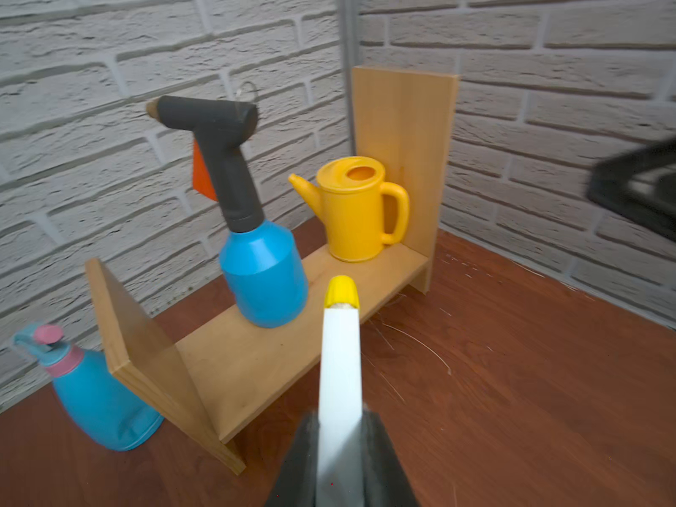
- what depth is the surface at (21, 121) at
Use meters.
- 0.354 meters
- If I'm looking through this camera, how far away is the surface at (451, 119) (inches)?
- 11.9 inches
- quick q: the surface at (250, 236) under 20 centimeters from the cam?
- no
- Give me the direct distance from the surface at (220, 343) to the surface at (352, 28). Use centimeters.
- 59.6 centimeters
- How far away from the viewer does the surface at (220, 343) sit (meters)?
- 0.358 meters
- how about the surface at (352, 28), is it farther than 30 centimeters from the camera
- yes
